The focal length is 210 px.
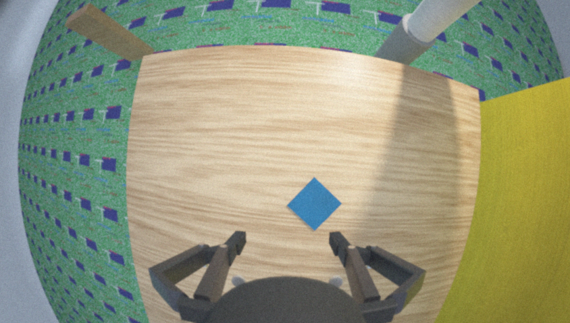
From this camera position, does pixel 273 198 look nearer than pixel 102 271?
Yes

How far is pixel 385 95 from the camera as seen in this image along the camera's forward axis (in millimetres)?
344

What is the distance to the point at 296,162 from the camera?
355 mm

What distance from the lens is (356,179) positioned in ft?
1.15

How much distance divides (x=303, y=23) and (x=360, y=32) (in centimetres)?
34.9

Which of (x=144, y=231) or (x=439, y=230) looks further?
(x=144, y=231)

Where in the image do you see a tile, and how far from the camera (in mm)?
(314, 203), 351 mm

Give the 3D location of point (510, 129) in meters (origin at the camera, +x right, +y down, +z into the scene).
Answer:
(0.576, -0.082, 0.298)

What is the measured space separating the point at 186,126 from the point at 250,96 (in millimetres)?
136

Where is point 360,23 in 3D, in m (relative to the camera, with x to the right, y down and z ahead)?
(0.472, -0.859, 1.030)

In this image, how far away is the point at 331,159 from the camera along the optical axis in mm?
352

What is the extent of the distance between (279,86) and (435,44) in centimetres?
141.3

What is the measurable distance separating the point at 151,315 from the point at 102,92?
5.330 feet

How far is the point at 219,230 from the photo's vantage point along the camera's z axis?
0.36 metres

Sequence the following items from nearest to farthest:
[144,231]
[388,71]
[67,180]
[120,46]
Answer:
[388,71]
[144,231]
[120,46]
[67,180]

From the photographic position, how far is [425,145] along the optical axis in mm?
342

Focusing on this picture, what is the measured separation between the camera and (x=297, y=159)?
1.163 ft

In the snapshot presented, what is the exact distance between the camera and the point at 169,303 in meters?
0.07
